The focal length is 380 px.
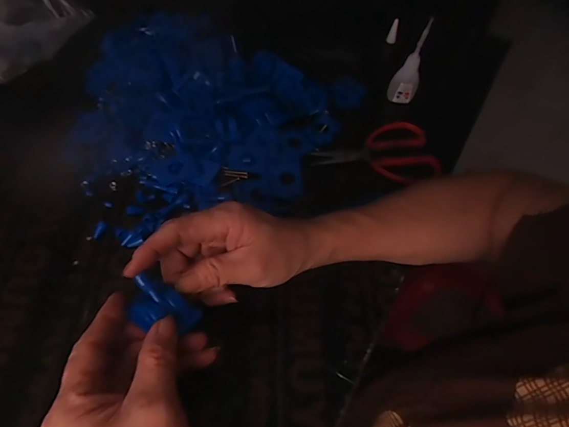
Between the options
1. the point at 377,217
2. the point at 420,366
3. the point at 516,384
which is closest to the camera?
the point at 516,384

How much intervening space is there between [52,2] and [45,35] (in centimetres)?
8.3

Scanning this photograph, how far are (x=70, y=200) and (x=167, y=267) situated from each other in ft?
0.56

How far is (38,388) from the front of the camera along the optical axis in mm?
285

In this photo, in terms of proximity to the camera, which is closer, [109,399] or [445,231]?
[109,399]

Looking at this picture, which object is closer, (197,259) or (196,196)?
(197,259)

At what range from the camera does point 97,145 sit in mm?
423

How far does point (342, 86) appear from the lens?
19.82 inches

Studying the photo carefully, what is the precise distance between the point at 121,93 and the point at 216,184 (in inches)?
6.83

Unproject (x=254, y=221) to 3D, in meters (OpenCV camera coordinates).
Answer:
(-0.022, 0.006, 0.278)

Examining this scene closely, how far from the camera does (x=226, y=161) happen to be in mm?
420

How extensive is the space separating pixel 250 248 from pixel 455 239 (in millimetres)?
186

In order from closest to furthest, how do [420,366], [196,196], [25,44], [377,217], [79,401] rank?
[79,401], [420,366], [377,217], [196,196], [25,44]

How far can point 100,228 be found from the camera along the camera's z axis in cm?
36.3

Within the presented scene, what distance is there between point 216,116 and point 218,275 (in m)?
0.23

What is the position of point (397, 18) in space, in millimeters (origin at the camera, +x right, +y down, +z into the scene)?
(161, -277, 547)

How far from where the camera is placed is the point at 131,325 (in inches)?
10.11

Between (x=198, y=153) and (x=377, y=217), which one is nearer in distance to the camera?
(x=377, y=217)

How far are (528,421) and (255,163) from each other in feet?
1.04

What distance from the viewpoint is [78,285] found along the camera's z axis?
0.34 m

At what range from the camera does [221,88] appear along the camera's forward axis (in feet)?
1.51

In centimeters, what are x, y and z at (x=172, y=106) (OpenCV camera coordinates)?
(-13.0, -12.4, 44.6)

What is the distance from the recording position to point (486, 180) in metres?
0.37
